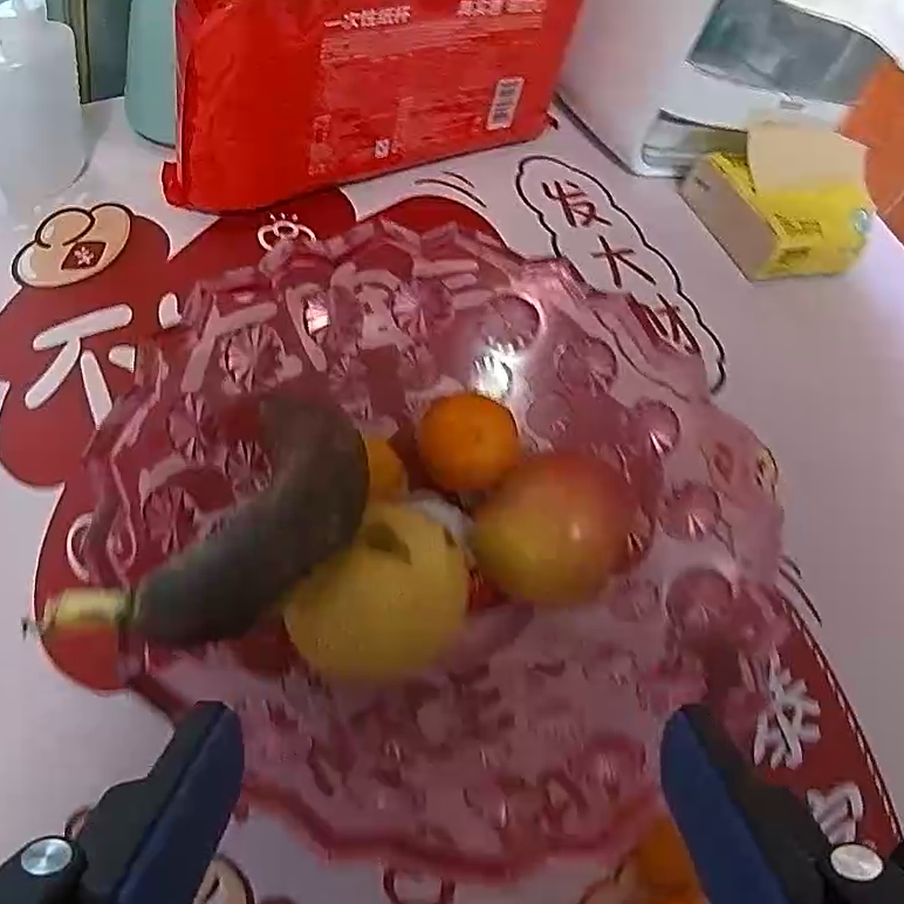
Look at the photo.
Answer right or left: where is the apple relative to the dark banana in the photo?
Right.

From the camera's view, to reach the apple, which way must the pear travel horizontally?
Right.

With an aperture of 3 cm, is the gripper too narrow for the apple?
Yes.

